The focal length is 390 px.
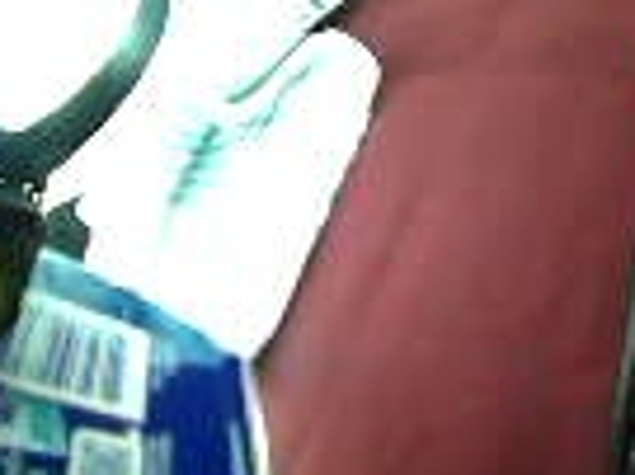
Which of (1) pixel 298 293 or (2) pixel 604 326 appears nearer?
(2) pixel 604 326

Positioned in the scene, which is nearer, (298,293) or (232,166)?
(298,293)

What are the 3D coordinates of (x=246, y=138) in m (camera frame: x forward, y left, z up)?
(0.177, 0.032, 0.047)

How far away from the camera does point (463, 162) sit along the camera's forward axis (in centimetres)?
10.1

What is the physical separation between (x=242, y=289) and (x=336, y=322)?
46 mm

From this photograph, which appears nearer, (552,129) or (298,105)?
(552,129)

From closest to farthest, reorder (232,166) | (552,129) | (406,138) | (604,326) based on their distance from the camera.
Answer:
(604,326), (552,129), (406,138), (232,166)

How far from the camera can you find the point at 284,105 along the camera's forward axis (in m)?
0.17

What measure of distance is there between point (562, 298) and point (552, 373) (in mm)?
16

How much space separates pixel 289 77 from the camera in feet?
0.56

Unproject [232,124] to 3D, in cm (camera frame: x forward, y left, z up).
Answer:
(18.7, 4.1, 5.8)

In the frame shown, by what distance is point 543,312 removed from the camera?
0.07 metres

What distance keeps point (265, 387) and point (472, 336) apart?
0.07 m

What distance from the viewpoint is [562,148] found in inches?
3.21

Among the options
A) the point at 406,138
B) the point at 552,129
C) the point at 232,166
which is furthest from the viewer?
the point at 232,166

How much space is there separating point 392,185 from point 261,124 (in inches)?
3.27

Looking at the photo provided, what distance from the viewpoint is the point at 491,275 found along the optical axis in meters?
0.08

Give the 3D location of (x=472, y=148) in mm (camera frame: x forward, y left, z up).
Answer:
(101, -43, 26)

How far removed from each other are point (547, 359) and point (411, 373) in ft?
0.11

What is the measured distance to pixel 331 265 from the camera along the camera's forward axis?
0.390 ft

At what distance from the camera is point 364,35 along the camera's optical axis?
162 mm

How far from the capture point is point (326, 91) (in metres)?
0.15

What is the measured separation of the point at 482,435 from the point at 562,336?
0.03 meters
